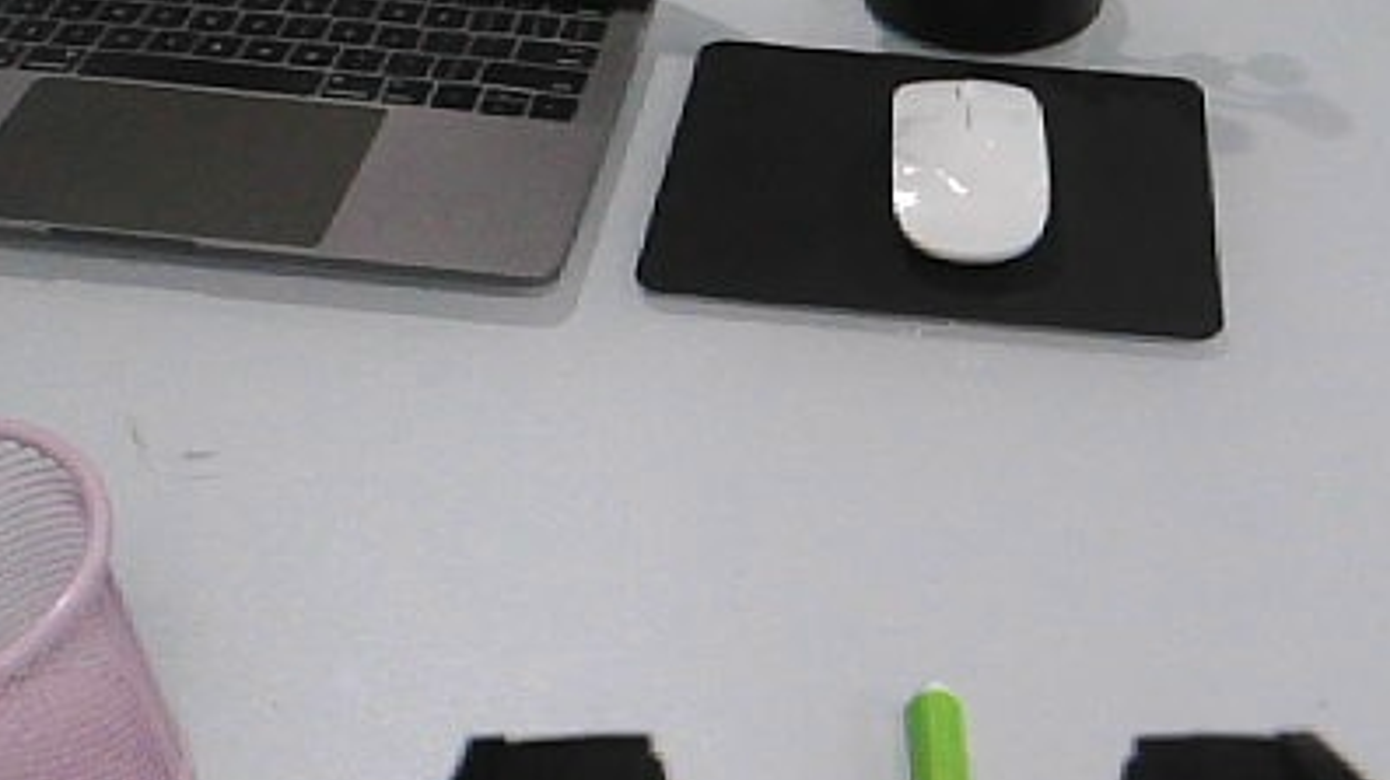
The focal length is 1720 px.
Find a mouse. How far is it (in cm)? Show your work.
Position in the image: (971, 162)
Opposite edges: (894, 171), (1048, 171)
Span in the image = 1048 - 894 = 154 px
Actual span ≈ 5.6 cm
Depth = focal length * actual span / span in the image = 1720 * 5.6 / 154 = 62.5 cm
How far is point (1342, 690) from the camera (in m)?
0.493
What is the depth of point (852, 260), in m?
0.620
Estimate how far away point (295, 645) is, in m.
0.489
